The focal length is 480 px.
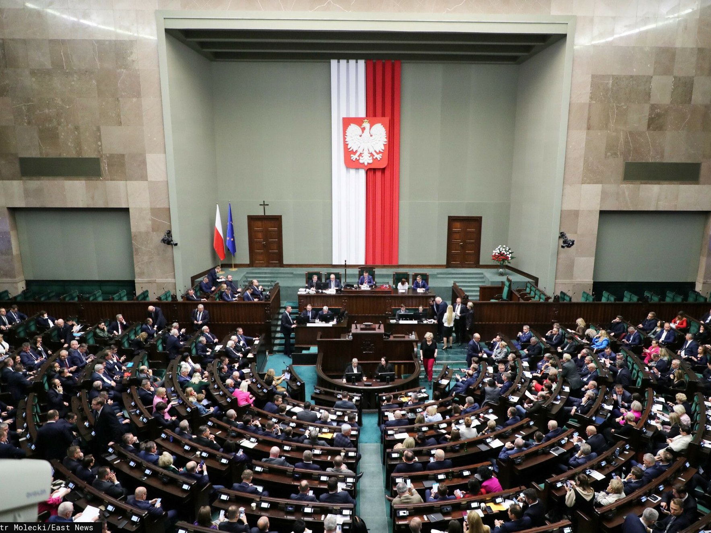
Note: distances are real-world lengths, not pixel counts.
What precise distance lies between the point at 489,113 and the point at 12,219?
17.1 m

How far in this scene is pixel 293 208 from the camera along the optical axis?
18743mm

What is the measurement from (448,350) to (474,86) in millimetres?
10546

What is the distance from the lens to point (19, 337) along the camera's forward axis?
11.6m

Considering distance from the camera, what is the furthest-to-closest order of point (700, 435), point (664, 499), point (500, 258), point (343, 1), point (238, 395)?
point (500, 258) → point (343, 1) → point (238, 395) → point (700, 435) → point (664, 499)

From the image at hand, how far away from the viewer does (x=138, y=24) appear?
558 inches

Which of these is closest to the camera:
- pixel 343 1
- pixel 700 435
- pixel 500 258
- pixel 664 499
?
pixel 664 499

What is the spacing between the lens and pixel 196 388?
31.2 feet

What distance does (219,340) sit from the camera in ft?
44.7

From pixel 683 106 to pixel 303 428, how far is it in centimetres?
1496

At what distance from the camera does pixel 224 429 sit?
25.7 feet

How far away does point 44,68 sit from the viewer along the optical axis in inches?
568

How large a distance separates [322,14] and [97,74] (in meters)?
7.10

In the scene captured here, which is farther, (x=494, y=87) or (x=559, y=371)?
(x=494, y=87)

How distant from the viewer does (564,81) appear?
47.6 ft

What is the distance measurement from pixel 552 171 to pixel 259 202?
10670mm

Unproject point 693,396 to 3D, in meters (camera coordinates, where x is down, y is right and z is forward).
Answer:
(2.47, 6.42, 9.04)

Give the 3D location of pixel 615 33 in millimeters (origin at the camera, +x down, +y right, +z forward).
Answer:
(-7028, 7831, 14382)

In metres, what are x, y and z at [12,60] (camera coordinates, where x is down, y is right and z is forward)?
(-6.22, -10.36, 14.36)

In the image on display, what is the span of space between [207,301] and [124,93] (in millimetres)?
6957

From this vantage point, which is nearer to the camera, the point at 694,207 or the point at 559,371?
the point at 559,371

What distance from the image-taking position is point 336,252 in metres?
18.9

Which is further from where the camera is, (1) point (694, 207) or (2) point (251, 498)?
(1) point (694, 207)
